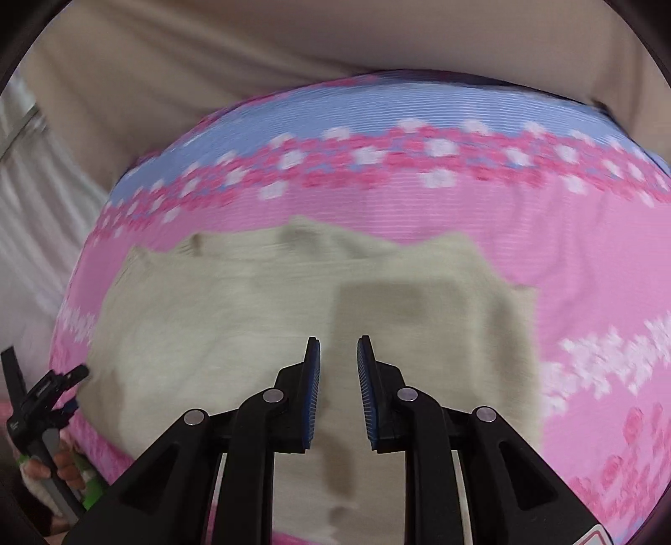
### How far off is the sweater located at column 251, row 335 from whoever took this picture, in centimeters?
20 cm.

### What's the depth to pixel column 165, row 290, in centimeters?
25 cm.

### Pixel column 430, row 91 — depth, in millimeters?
320 mm.

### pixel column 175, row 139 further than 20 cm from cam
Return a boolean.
True

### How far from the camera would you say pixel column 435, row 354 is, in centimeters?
15 cm.

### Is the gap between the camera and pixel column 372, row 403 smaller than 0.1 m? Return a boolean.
True

